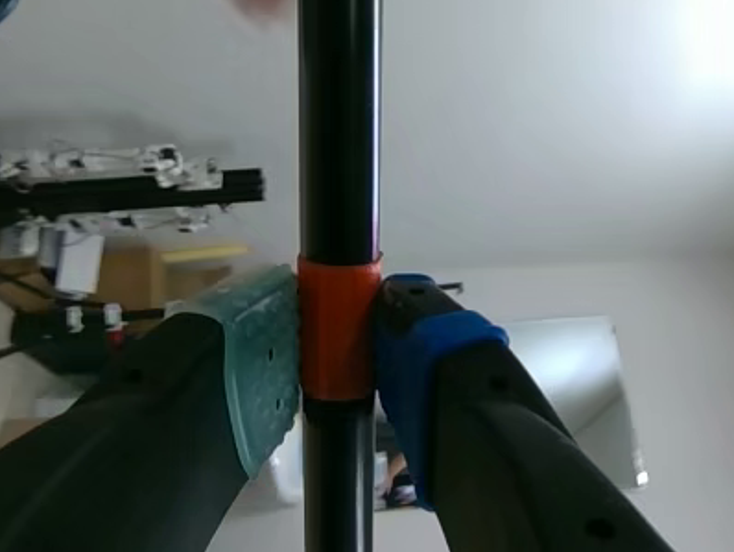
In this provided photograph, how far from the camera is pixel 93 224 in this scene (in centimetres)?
198.3

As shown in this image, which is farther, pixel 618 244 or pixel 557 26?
pixel 618 244

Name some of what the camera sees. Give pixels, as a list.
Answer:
- orange band [336,325]

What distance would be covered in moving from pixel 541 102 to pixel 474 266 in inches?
35.48

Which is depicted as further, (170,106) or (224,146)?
(224,146)

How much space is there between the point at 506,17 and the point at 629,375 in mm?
1388

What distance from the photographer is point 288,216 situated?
7.131ft

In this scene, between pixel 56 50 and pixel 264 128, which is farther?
pixel 264 128

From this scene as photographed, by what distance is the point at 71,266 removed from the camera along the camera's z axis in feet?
6.555

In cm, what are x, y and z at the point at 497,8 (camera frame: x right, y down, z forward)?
(27.3, -56.2, 149.9)

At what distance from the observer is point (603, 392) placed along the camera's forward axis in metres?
2.407

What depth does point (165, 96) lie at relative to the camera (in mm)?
1678

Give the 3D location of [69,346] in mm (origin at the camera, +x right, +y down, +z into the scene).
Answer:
(-858, 202, 2124)

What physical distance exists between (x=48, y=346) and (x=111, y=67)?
0.900 metres

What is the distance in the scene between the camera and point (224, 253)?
7.684 feet

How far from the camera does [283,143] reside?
1839mm

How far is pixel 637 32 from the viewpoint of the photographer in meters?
1.559

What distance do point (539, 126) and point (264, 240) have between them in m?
0.934
